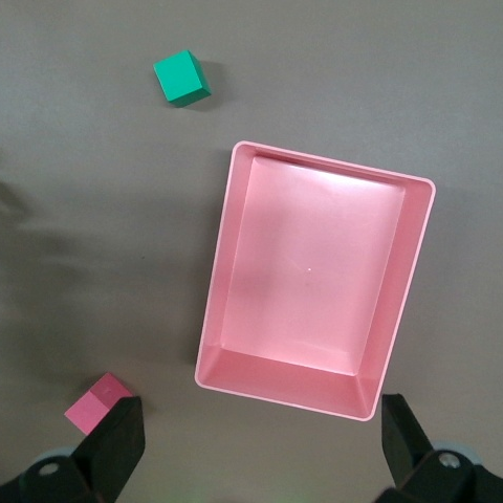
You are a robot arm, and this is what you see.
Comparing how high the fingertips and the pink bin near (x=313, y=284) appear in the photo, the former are lower.
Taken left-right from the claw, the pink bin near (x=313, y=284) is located 5.1 centimeters right.
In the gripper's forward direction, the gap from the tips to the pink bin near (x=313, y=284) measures 43.6 centimeters.
